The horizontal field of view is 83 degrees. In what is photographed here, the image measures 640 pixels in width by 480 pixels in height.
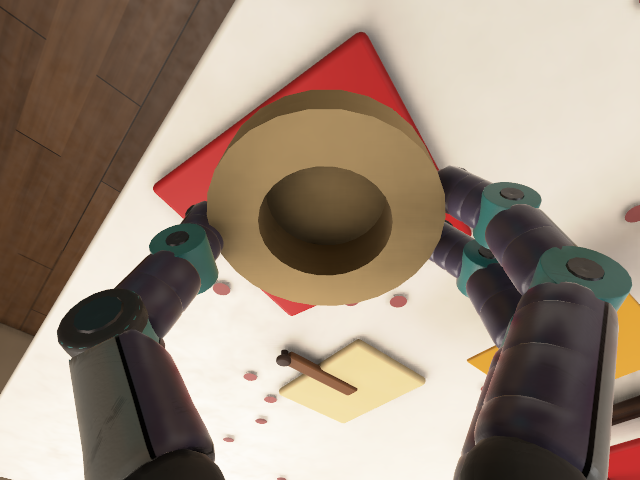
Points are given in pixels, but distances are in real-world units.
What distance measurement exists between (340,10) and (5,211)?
4.704 feet

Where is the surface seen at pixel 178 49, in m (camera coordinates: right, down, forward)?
(-0.341, -0.459, 0.864)

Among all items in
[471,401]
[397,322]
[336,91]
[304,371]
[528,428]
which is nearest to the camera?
[528,428]

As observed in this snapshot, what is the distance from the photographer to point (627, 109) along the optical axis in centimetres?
22.4

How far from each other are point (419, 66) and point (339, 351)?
282 mm

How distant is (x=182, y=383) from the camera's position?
0.071m

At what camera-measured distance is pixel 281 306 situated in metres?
0.332

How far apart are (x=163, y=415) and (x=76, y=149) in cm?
122.1

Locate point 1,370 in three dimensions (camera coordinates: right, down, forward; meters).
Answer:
(-1.282, 0.525, 1.443)

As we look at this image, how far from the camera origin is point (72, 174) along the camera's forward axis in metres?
1.085

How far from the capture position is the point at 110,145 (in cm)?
102.3

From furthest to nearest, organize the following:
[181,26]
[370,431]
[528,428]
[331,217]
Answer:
[181,26] > [370,431] > [331,217] > [528,428]

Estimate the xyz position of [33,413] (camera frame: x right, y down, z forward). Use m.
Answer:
(-0.400, 0.242, 0.501)

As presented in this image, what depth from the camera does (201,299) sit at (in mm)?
344

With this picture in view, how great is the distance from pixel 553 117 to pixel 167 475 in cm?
27.0

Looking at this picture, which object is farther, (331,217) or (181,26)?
(181,26)

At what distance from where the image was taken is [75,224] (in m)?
1.202

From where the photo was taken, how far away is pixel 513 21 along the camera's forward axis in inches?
7.75

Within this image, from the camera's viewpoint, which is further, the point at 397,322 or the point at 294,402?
the point at 294,402

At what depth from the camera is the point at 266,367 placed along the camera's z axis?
1.353 feet

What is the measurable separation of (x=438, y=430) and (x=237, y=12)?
532 mm

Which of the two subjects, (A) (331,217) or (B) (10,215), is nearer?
(A) (331,217)

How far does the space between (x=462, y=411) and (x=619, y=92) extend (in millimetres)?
394
